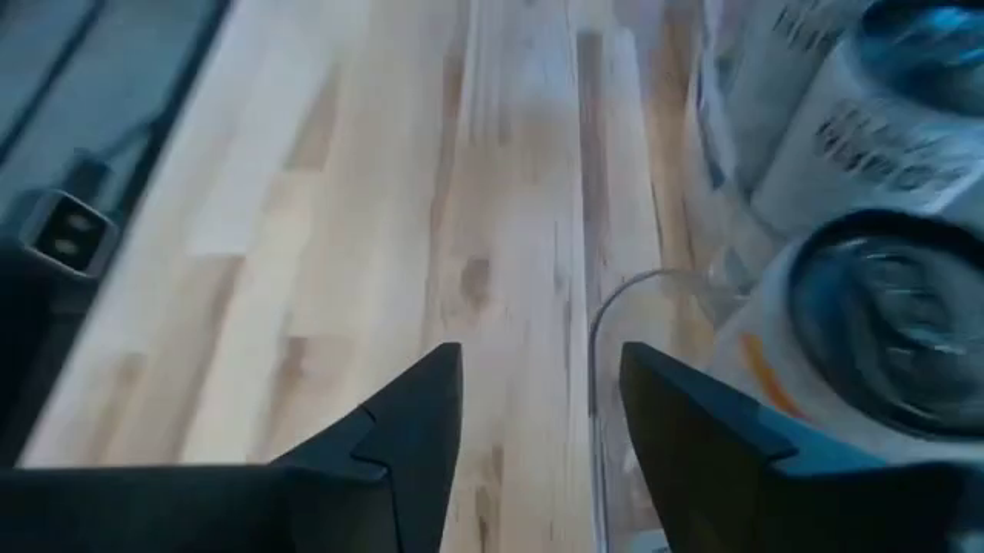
Prompt: In the wrist-mounted camera's picture, how far above or below the tool's aim does the soda can seen at (794, 28) appear?
(A) up by 76 millimetres
(B) down by 76 millimetres
Response: (A) up by 76 millimetres

Prompt: For alignment with the soda can seen at (794, 28), is a left correction of the hand required?
(A) No
(B) Yes
Response: (A) No

Prompt: remaining fingertip advance to the soda can seen at (794, 28)?
(A) 206 millimetres
(B) 95 millimetres
Response: (B) 95 millimetres

